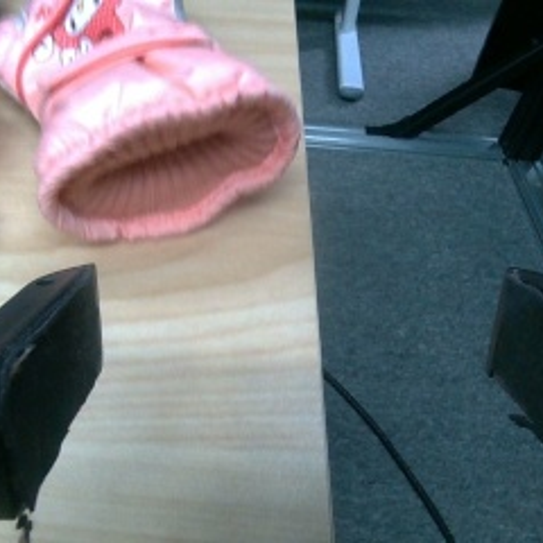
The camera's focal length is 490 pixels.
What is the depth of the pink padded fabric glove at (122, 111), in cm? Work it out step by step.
True span ≈ 7.4 cm
Endpoints: (41, 140), (248, 67)
Span in the image = √((248 − 41)² + (140 − 67)²) = 219 px
Distance from the camera = focal length × true span / span in the image = 490 × 7.4 / 219 = 16.6 cm
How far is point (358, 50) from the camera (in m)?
1.486
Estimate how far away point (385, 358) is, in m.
0.872
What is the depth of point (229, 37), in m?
0.309
